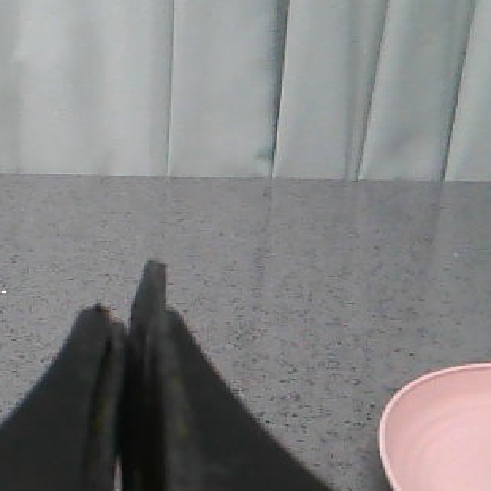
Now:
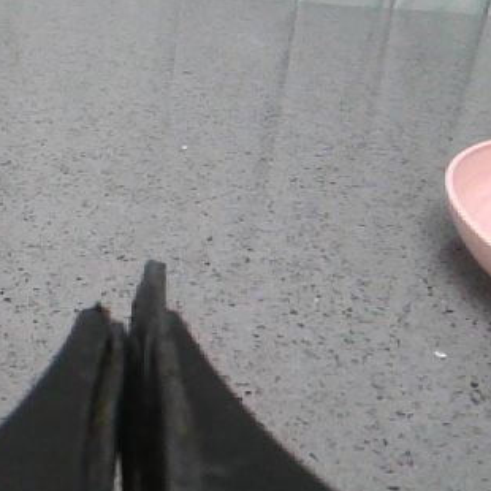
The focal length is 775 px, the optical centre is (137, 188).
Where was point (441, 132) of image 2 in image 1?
[390, 343]
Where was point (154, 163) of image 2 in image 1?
hidden
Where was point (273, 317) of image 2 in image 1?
out of view
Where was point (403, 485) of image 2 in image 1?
out of view
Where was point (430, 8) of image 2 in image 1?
[391, 176]
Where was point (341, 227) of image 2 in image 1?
hidden
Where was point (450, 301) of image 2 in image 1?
out of view
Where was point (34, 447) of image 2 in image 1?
on the gripper
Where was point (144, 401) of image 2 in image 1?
on the gripper
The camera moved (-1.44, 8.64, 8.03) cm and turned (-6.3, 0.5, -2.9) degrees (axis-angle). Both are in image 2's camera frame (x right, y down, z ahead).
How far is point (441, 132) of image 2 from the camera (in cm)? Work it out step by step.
In image 1: (390, 343)
Lens distortion: small
Corrected for the turn = (390, 343) rotated by (6.3, -0.5, 2.9) degrees = (373, 268)
Shift in y = 268 − 132 = 136 px
Pixels from centre = 268 − 188 = 80 px
Depth = (focal length × move down − pixels from centre × move ahead) ÷ shift = (775 × 8.64 − 80 × 8.03) ÷ 136 = (6696 − 642.4) ÷ 136 = 6053.6 ÷ 136 = 44.5 cm
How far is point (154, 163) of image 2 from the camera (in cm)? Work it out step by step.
In image 1: hidden, so can't triangulate
Depth ≈ 38.3 cm
